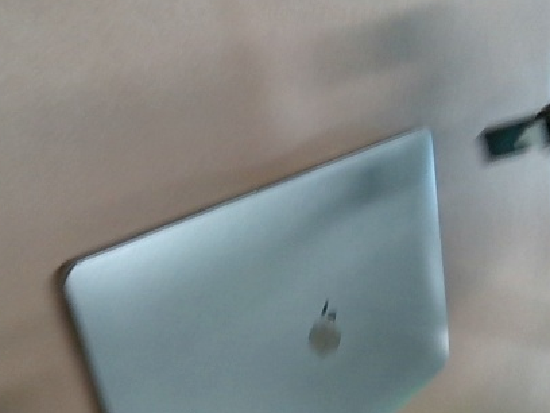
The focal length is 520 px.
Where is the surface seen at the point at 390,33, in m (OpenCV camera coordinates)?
(0.082, -0.125, 0.402)

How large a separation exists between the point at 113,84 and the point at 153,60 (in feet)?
0.086

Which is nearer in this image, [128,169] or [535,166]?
[128,169]

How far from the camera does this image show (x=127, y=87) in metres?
0.257

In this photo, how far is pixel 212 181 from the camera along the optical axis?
0.296 metres

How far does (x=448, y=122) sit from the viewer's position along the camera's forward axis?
1.523 feet

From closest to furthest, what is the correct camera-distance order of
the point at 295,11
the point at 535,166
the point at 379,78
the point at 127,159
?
the point at 127,159 → the point at 295,11 → the point at 379,78 → the point at 535,166

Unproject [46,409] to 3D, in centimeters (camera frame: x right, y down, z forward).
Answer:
(-10.9, 9.7, 23.2)

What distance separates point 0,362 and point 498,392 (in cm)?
52.7

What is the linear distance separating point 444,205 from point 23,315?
35.7 cm

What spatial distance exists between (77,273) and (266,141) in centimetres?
14.1

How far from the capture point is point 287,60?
332mm

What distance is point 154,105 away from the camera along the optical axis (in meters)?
0.268

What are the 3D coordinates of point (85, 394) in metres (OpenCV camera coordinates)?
(-0.095, 0.094, 0.246)

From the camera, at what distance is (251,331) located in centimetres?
31.5

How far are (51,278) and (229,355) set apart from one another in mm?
119

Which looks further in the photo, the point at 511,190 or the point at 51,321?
the point at 511,190

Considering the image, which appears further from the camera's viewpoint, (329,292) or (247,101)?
(329,292)

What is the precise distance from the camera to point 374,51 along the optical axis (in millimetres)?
389

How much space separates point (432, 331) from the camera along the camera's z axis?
0.457m

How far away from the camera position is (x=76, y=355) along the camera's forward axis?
0.795ft

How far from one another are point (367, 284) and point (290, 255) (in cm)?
8.5

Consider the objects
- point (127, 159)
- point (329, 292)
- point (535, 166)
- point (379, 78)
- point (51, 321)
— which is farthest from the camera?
point (535, 166)
